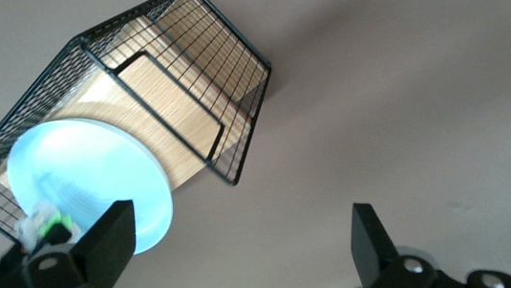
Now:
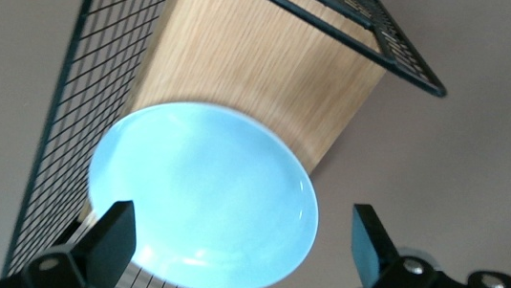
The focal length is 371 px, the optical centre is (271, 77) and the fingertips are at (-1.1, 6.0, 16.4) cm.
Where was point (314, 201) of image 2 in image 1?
[170, 211]
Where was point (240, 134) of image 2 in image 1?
[131, 154]
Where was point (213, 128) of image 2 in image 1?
[112, 147]
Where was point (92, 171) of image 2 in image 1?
[12, 151]
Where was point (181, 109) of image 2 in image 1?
[91, 128]
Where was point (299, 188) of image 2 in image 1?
[162, 199]
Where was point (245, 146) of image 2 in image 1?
[133, 163]
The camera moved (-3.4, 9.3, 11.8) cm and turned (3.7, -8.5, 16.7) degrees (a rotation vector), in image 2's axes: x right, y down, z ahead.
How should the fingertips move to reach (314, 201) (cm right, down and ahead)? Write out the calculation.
Same point in image 1: (170, 211)
Lens distortion: small
Corrected for the turn = (170, 211) rotated by (-3.7, 8.5, -16.7) degrees = (271, 251)
Disparity in y = 251 − 201 = 50 px
Pixels from centre = 251 − 77 = 174 px
Depth = (focal length × move down − pixels from centre × move ahead) ÷ disparity = (371 × 9.3 − 174 × 11.8) ÷ 50 = (3450.3 − 2053.2) ÷ 50 = 1397.1 ÷ 50 = 27.9 cm
Right of the camera = (x − centre x) × depth ÷ focal length = (314 − 271) × 27.9 ÷ 371 = 3.2 cm
Down from the camera = (y − centre y) × depth ÷ focal length = (201 − 77) × 27.9 ÷ 371 = 9.3 cm
From the fingertips = (right, down, depth) − fingertips = (3.2, 9.3, 27.9) − (-1.1, 6.0, 16.4) = (4.3, 3.3, 11.5) cm
Between the fingers? no
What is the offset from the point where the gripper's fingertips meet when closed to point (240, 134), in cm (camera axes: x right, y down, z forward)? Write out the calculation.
Same point in image 1: (131, 154)
Lens distortion: small
Corrected for the turn = (131, 154) rotated by (-3.7, 8.5, -16.7) degrees = (219, 204)
Disparity in y = 204 − 134 = 70 px
Pixels from centre = 204 − 77 = 127 px
Depth = (focal length × move down − pixels from centre × move ahead) ÷ disparity = (371 × 9.3 − 127 × 11.8) ÷ 70 = (3450.3 − 1498.6) ÷ 70 = 1951.7 ÷ 70 = 27.9 cm
Right of the camera = (x − centre x) × depth ÷ focal length = (240 − 271) × 27.9 ÷ 371 = -2.3 cm
Down from the camera = (y − centre y) × depth ÷ focal length = (134 − 77) × 27.9 ÷ 371 = 4.3 cm
From the fingertips = (right, down, depth) − fingertips = (-2.3, 4.3, 27.9) − (-1.1, 6.0, 16.4) = (-1.2, -1.7, 11.5) cm
Between the fingers? no
